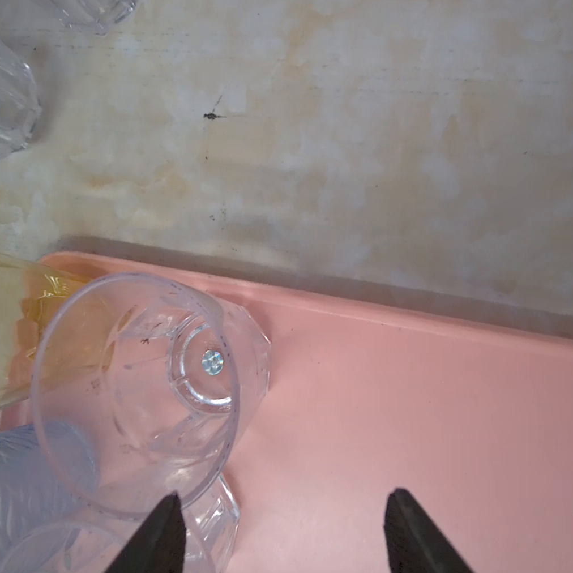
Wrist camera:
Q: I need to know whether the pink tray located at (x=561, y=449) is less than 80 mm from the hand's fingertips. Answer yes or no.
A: no
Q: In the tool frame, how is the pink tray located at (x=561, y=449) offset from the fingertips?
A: right 138 mm, down 60 mm, forward 72 mm
